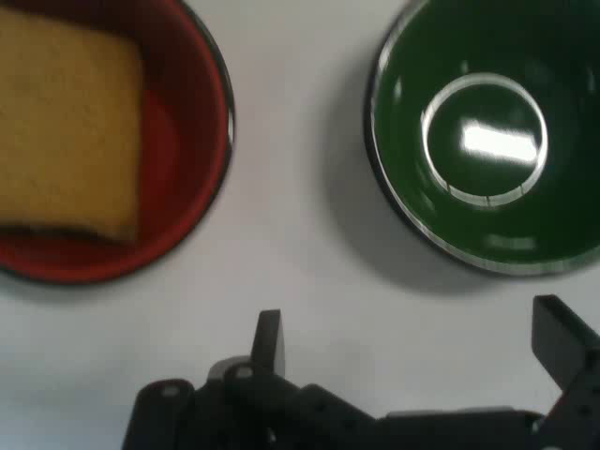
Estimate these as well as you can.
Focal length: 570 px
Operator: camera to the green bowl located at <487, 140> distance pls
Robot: Somewhere near 12.9 inches.
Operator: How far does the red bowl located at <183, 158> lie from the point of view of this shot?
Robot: Estimated at 12.4 inches.
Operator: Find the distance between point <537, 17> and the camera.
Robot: Estimated at 11.9 inches.
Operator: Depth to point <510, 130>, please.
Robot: Estimated at 12.9 inches.
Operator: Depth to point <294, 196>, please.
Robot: The camera is 12.6 inches from point <294, 196>.
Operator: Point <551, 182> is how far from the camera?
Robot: Estimated at 12.7 inches.
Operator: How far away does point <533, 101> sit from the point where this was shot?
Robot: 12.9 inches from the camera.
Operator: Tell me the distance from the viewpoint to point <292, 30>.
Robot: I'd say 12.7 inches.
